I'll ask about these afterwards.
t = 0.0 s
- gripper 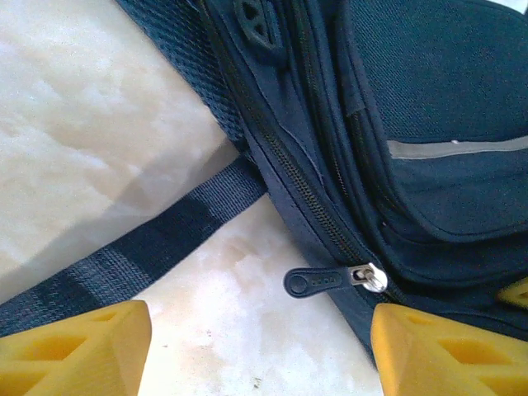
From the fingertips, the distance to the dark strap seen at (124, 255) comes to 0.075 m.
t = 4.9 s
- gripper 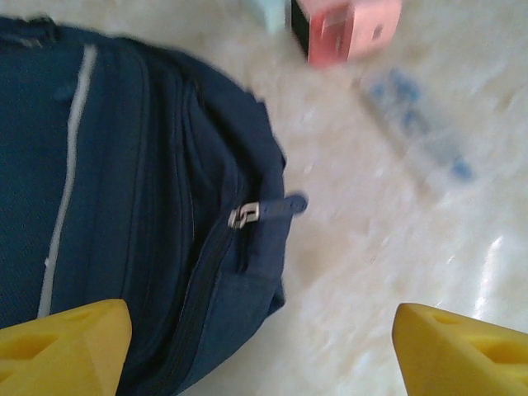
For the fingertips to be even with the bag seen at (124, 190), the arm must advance 0.113 m.
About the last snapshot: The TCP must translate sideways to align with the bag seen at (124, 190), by 0.084 m left.
